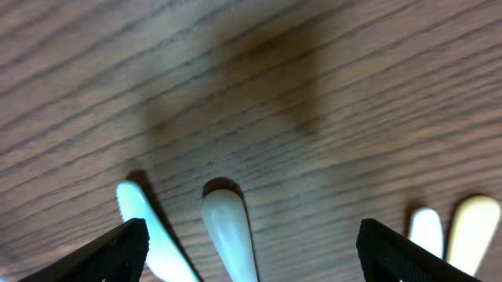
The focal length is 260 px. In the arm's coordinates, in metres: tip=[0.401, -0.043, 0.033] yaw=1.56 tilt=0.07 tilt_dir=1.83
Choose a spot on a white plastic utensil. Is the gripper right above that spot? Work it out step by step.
White plastic utensil: at (223, 212)
Spot straight below the gripper: (243, 176)
Error right in the picture ≈ -0.010 m
Error up in the picture ≈ -0.015 m
Picture right, in the arm's axes = (cos(yaw), sin(yaw)) = (cos(1.56), sin(1.56)) = (0.011, 1.000)
Picture up, in the arm's axes = (-sin(yaw), cos(yaw)) = (-1.000, 0.011)
Move = error right × picture right + error up × picture up = -0.010 × (0.011, 1.000) + (-0.015) × (-1.000, 0.011) = (0.015, -0.010) m
Goal = tip + move = (0.401, -0.043) + (0.015, -0.010) = (0.416, -0.053) m
Distance to move = √(0.015² + (-0.010)²) = 0.018 m
Lined up (within 0.02 m)? 0.018 < 0.02, so yes
